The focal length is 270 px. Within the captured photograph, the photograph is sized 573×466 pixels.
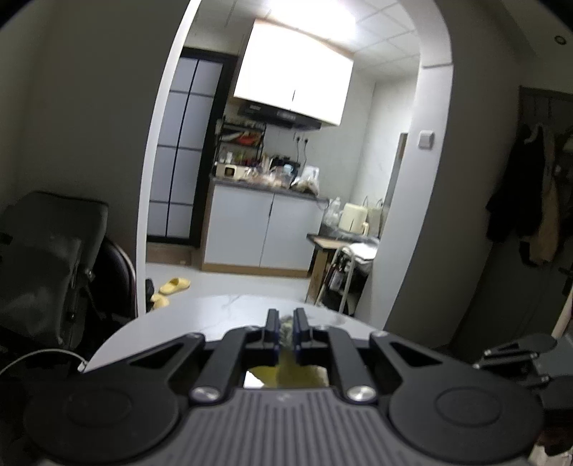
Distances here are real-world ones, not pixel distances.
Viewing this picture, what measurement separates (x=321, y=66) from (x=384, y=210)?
4.758 feet

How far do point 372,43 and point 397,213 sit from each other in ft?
5.316

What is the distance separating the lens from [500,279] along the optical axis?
134.3 cm

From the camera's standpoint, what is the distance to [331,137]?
253.8cm

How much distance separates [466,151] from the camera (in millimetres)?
1038

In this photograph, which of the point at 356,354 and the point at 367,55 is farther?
the point at 367,55

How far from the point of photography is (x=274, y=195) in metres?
2.082

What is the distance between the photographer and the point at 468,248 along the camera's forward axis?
131.6cm

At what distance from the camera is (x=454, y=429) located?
3.7cm

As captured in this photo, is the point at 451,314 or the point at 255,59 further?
the point at 255,59

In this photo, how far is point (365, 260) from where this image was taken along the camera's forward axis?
1394 millimetres

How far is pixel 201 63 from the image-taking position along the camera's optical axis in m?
1.892

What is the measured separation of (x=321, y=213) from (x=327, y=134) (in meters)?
0.923

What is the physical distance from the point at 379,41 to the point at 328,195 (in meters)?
1.667

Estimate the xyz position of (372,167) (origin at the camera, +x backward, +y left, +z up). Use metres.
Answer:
(-2.542, -0.937, 0.883)

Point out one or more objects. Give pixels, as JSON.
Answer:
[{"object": "towel", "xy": [287, 373]}]

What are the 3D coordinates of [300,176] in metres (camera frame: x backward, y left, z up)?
(-2.372, -0.166, 0.708)

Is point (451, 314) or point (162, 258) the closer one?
point (451, 314)
